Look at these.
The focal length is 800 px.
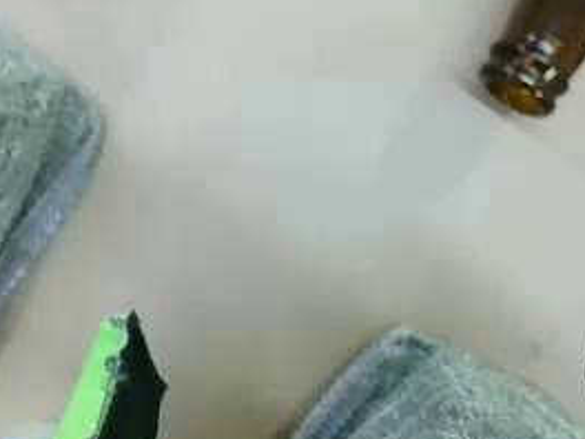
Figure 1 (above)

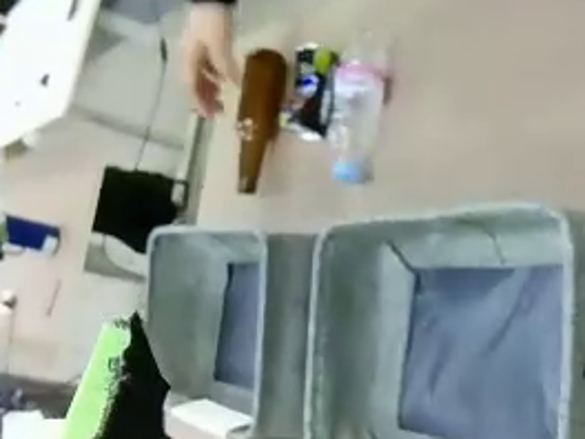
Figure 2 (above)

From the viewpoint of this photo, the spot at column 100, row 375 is 5 inches away.
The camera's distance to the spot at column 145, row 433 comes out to 5 inches.
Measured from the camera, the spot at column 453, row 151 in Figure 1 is 10 inches away.
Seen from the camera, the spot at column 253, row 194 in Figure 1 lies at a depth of 10 inches.
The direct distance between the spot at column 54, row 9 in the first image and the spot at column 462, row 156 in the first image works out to 5 inches.
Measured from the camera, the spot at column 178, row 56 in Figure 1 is 10 inches away.
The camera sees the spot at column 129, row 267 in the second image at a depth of 83 inches.
